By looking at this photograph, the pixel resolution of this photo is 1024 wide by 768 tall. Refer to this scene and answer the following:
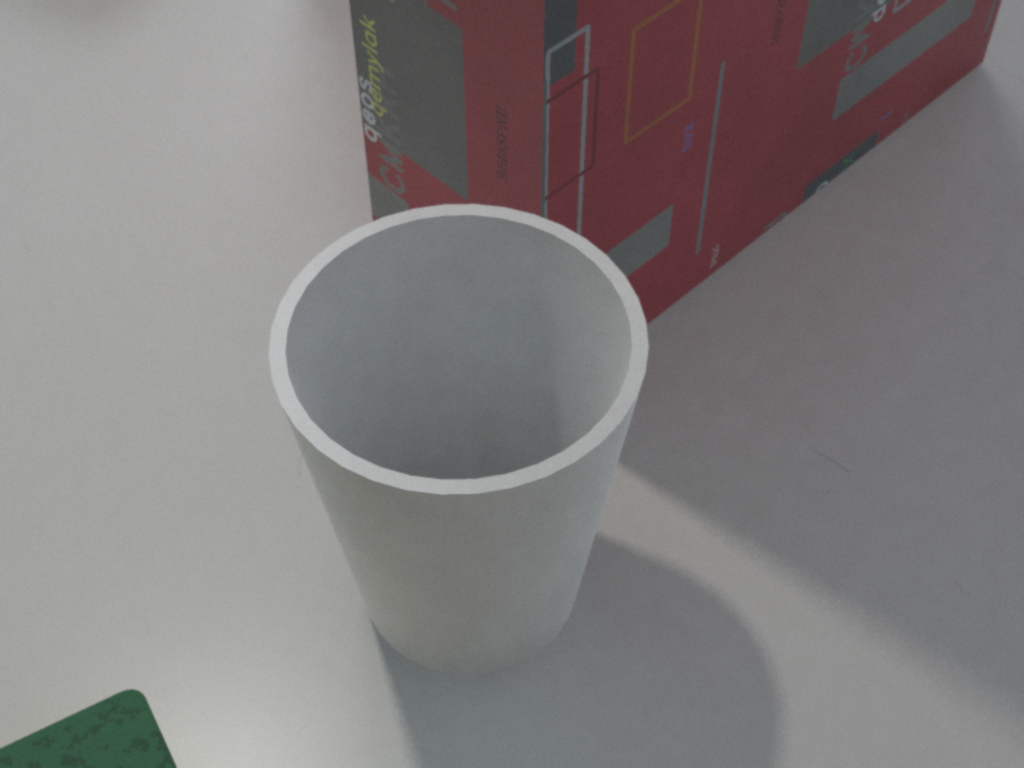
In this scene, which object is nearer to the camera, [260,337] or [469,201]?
[469,201]

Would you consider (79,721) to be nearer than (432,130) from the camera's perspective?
Yes

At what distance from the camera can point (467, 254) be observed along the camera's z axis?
11.77 inches

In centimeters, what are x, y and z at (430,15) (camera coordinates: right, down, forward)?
(-1.6, -7.4, 30.2)

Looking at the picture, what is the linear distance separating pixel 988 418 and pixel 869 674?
0.261 ft

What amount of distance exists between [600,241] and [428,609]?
3.78 inches

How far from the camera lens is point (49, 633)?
1.081 ft

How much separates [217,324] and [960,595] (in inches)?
7.61

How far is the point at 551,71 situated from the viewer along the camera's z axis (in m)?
0.29

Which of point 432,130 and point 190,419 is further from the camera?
point 190,419

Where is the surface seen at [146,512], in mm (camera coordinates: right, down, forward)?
(-85, 30, 349)

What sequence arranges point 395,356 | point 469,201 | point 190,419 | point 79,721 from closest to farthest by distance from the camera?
point 79,721 < point 395,356 < point 469,201 < point 190,419

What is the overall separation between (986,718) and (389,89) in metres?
0.19

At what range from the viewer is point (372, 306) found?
0.30m

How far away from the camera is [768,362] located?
377mm

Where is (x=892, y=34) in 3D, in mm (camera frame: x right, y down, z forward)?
(99, -91, 389)

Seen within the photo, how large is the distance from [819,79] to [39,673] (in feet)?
0.76

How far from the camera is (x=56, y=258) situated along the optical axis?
400 mm

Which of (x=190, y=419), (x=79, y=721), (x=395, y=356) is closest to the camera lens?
(x=79, y=721)

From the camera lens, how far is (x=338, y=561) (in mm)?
341

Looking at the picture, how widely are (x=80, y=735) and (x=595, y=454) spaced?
4.28 inches

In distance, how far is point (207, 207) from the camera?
0.41 metres

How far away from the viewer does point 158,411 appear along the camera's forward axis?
0.37 m
